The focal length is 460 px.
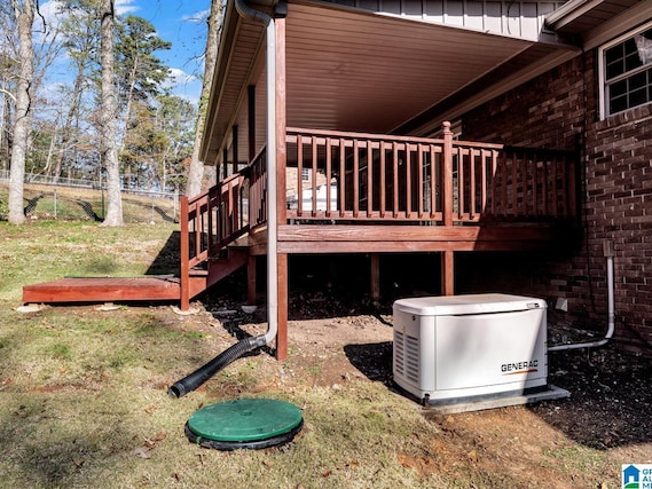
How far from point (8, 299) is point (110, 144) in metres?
8.78

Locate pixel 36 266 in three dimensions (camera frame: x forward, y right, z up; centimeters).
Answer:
(864, -551, -41)

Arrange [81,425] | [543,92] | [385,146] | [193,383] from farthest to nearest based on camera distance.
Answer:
[543,92] → [385,146] → [193,383] → [81,425]

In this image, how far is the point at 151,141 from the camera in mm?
31539

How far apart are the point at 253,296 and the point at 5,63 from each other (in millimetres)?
13632

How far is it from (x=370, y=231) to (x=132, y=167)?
117 ft

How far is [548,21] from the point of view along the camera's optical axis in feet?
17.5

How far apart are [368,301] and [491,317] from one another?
3.75 metres

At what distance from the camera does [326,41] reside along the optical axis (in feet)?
18.2

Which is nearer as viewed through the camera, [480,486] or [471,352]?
[480,486]

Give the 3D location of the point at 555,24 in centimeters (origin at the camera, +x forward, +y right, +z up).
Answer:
(533, 265, 254)

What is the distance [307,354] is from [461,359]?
1684mm

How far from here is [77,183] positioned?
3151 centimetres

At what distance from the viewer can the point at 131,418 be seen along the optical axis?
321 cm

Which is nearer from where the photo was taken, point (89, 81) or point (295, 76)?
point (295, 76)

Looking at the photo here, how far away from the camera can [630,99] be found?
5.10 meters

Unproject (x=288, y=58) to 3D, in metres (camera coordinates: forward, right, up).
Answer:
(6.06, -0.50, 2.46)

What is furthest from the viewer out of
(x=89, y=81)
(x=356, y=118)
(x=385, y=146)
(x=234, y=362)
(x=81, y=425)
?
(x=89, y=81)

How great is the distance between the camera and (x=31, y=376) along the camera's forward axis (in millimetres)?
3901

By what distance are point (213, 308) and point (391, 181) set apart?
570 centimetres

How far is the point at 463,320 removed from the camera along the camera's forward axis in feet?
11.9

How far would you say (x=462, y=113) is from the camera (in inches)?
316

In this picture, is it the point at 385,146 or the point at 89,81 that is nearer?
the point at 385,146
